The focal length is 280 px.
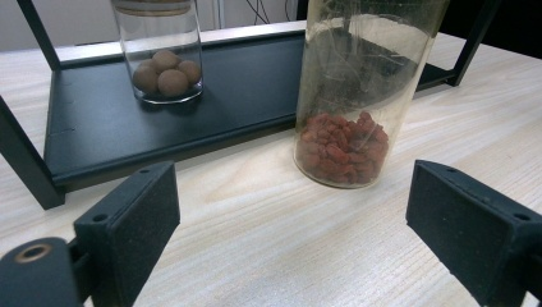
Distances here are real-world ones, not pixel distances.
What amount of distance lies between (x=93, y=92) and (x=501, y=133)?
14.30 inches

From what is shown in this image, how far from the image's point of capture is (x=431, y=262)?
0.457ft

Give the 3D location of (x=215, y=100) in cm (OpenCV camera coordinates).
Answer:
(-4.8, -4.7, 24.8)

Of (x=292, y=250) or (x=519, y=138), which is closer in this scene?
(x=292, y=250)

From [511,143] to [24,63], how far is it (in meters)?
0.507

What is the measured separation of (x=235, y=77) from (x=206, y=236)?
18.6cm

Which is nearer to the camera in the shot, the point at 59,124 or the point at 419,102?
the point at 59,124

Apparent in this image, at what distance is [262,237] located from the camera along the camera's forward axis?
14.8cm

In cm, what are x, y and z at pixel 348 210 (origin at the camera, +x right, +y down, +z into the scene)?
(4.7, 3.4, 16.5)

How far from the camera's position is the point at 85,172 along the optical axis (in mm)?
162

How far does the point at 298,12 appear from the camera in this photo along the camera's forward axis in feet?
4.764

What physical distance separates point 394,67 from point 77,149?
0.663 ft

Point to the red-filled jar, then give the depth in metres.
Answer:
[348, 109], 0.149 metres

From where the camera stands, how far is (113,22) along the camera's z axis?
133.3 cm

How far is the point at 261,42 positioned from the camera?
37.6 cm

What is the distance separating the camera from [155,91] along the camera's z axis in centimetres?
23.0

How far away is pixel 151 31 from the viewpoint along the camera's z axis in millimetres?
202

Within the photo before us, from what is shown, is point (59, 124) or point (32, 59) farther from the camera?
point (32, 59)
